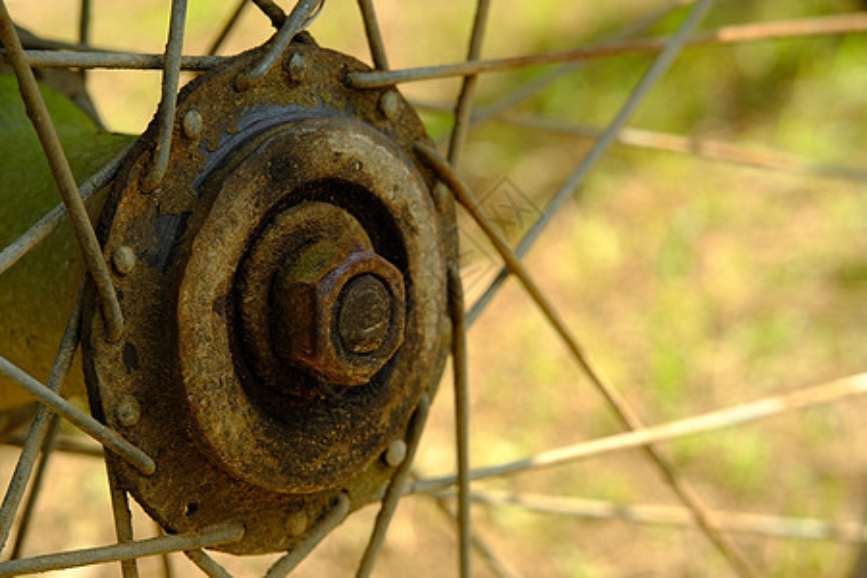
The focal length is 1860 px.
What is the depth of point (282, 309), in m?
0.319
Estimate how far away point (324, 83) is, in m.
0.333
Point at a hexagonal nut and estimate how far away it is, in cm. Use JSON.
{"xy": [338, 313], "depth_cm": 31.6}
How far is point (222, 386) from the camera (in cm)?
31.4
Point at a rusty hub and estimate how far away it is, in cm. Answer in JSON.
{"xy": [274, 301], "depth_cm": 32.0}
